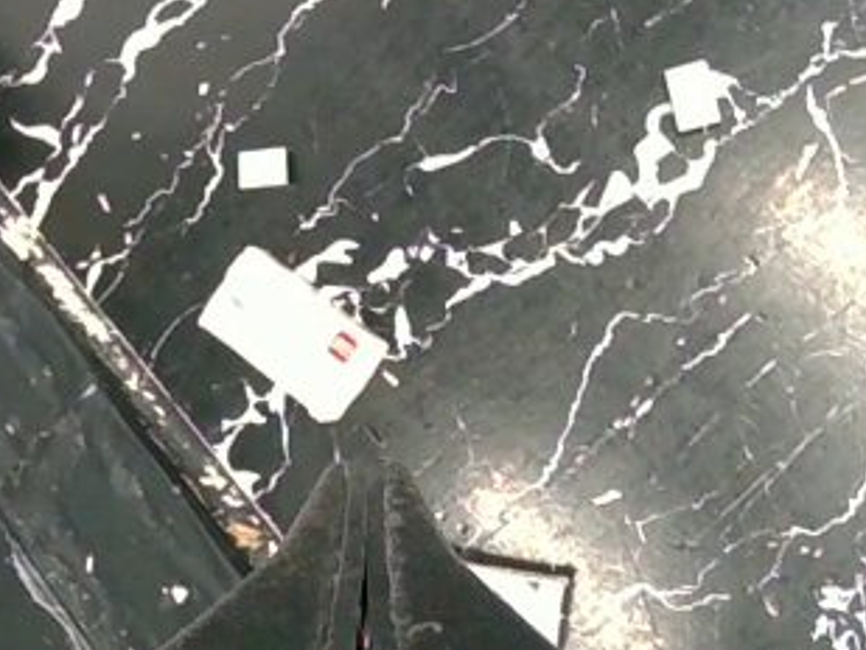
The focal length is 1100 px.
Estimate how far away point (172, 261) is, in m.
0.383
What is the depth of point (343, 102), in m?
0.365
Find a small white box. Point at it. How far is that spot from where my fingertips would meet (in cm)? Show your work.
Where the fingertips would meet: pixel (368, 491), depth ≈ 14.9 cm
Small white box: pixel (281, 326), depth ≈ 34.9 cm
Forward = object depth − fingertip depth = 34.9 − 14.9 = 20.0 cm
Right of the fingertips ≈ -3.0 cm
Down from the fingertips ≈ -2.5 cm
Total distance = √(forward² + right² + down²) = √(20.0² + (-3.0)² + (-2.5)²) = 20.4 cm
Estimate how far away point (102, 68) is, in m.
0.394
